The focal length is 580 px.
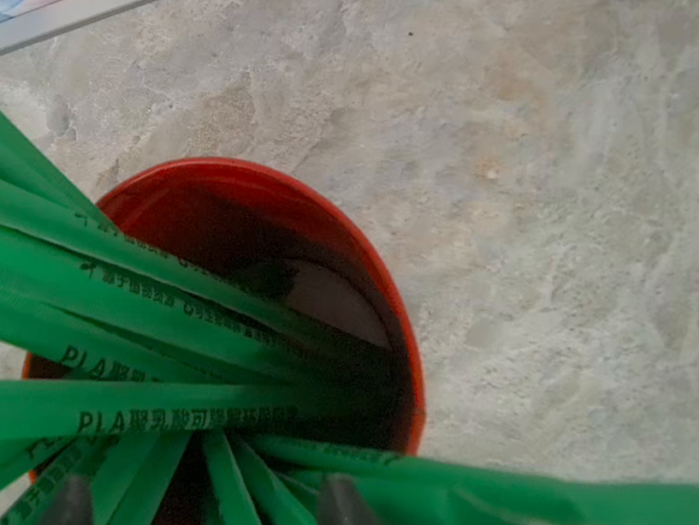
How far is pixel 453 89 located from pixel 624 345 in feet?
0.437

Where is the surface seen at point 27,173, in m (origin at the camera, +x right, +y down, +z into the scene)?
(-0.075, -0.019, 0.120)

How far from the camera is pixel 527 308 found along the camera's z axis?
0.962 ft

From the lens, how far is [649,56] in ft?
1.016

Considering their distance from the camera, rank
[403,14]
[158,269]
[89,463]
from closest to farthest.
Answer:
[89,463] < [158,269] < [403,14]

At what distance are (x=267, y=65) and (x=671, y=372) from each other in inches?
9.21

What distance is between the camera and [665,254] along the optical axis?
295mm

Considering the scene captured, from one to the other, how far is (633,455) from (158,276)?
0.734ft

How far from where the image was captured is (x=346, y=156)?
0.309 metres

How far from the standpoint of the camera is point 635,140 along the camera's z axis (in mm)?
304

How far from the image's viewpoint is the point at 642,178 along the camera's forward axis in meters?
0.301

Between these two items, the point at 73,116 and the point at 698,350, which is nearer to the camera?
the point at 698,350

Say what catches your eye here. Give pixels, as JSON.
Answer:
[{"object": "red straw cup", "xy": [397, 325]}]

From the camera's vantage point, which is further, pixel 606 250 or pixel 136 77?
pixel 136 77

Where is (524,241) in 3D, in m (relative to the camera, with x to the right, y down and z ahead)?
(0.078, -0.012, 0.298)

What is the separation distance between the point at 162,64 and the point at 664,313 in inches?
11.08

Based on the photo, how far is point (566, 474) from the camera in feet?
0.928

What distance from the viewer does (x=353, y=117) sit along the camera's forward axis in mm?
312
